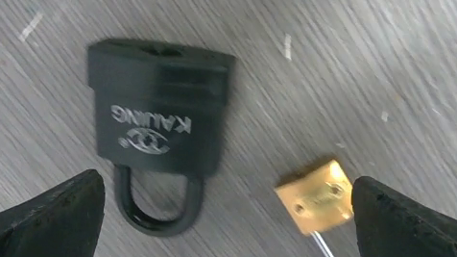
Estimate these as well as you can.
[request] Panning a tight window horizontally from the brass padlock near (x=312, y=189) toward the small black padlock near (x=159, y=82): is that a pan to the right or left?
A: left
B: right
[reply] A
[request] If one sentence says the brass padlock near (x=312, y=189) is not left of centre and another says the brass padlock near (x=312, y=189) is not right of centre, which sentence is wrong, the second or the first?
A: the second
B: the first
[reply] A
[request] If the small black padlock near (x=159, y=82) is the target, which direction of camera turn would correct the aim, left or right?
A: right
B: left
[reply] B
